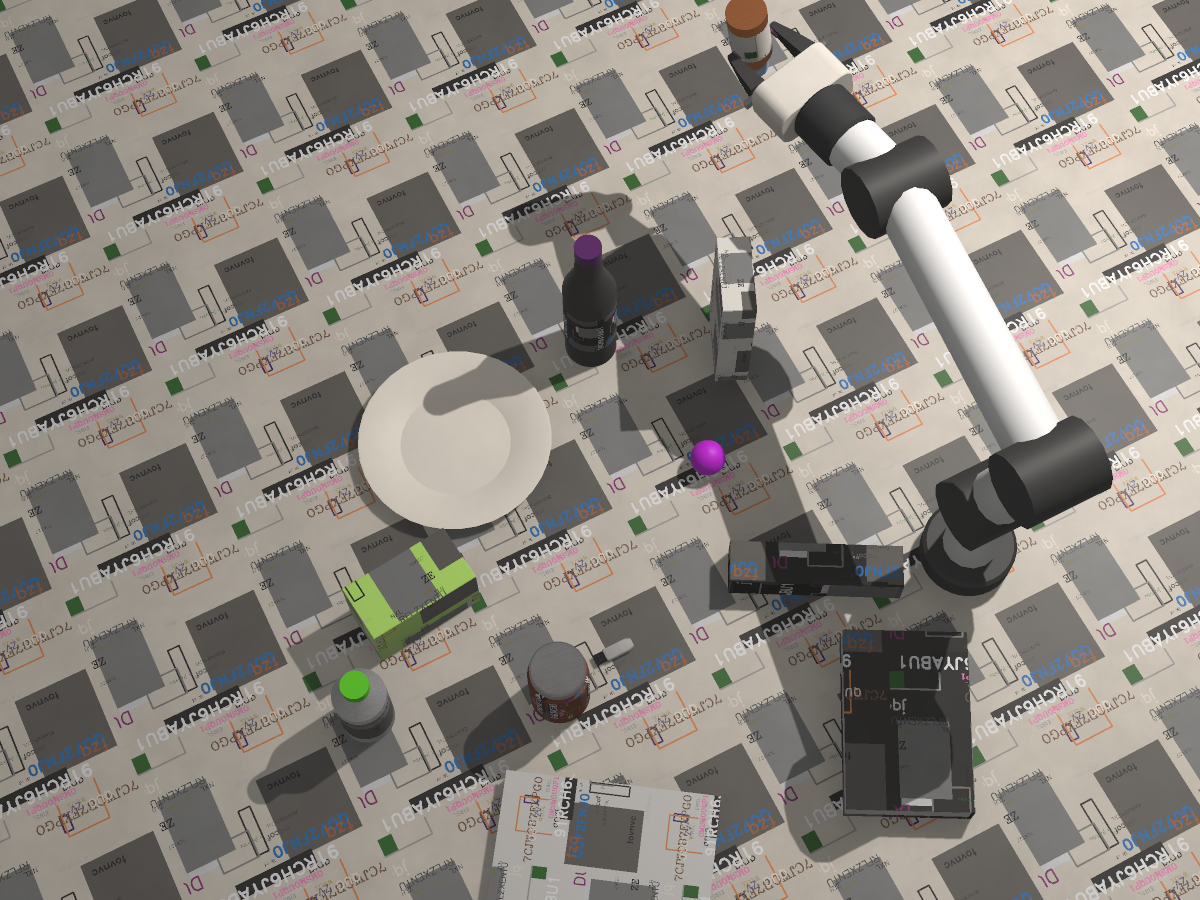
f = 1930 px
What's the range from the camera to the bottle at (589, 306) in m? Roughly 2.10 m from the viewpoint.
Let me know the depth of the jar at (558, 682). (Unit: m) 1.99 m.
How far is the box at (412, 593) from where the picture was taken in m? Estimated at 2.05 m.
Determine whether the spot at pixel (503, 503) is positioned at a distance of less than 1.5 m from the camera. (Y/N) N
depth from camera for the spot at pixel (758, 99)
(Unit: m) I'd say 2.01 m.
